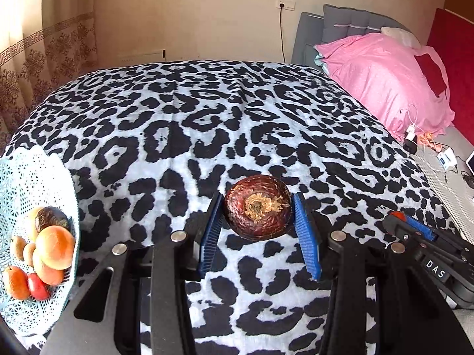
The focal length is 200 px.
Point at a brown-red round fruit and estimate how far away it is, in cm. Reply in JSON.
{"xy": [258, 208], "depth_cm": 10.8}
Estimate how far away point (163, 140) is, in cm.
25.3
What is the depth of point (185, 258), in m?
0.07
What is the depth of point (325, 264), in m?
0.06
